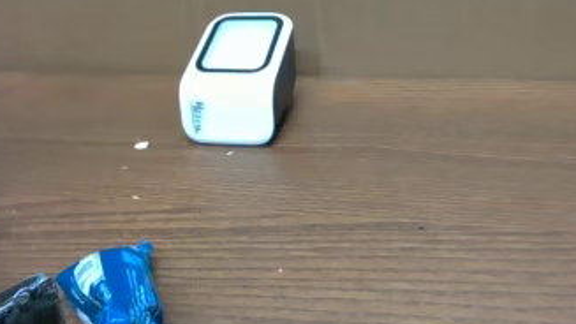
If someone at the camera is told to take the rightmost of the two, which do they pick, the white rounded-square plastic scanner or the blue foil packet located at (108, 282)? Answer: the white rounded-square plastic scanner
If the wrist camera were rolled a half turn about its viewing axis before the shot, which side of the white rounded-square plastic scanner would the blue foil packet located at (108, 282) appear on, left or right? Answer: right
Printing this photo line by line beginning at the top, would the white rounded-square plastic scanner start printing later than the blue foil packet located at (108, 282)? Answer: no
